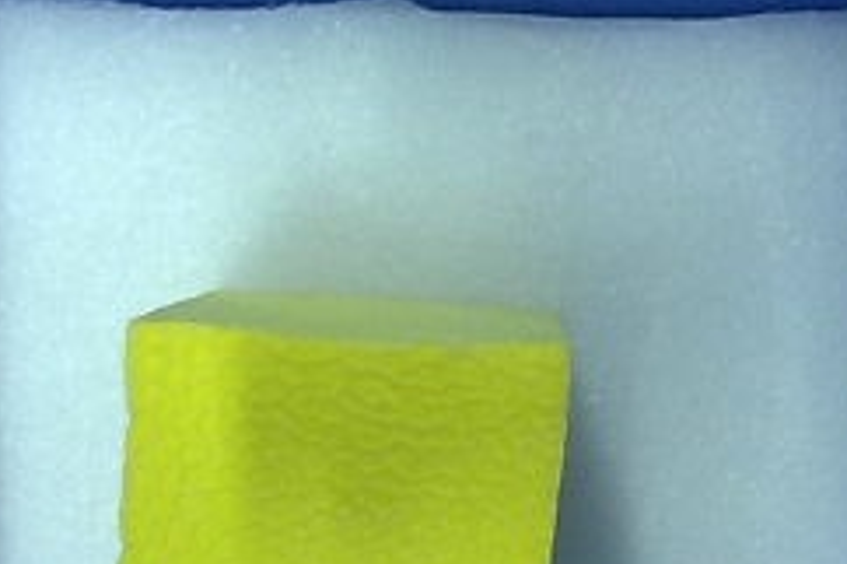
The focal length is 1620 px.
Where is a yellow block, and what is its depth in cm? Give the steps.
Location: (348, 537)
Endpoints: (122, 522), (555, 552)
Apparent size = sqrt((555 - 122)^2 + (552 - 522)^2) = 434 px
True size: about 5.8 cm
Distance from the camera = focal length * true size / apparent size = 1620 * 5.8 / 434 = 21.6 cm
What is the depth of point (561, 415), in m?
0.215
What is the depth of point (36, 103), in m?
0.279
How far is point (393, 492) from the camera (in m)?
0.215
